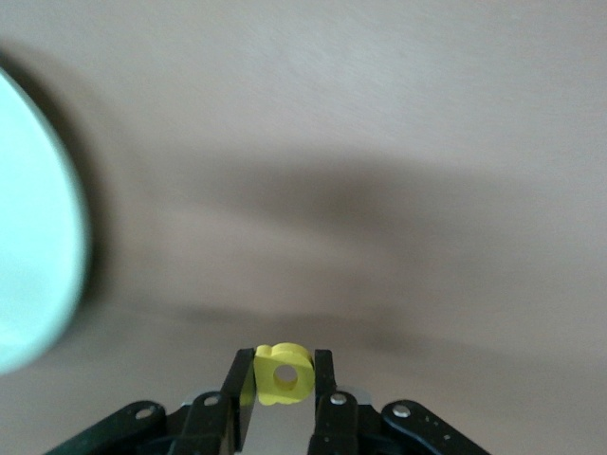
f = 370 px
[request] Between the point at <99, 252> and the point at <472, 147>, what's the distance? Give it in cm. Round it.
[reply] 21
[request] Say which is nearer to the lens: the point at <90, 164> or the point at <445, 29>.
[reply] point at <445, 29>
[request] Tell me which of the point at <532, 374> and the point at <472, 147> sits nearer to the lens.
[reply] point at <472, 147>
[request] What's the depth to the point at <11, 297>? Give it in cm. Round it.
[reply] 22
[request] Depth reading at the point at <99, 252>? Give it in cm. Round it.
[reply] 21
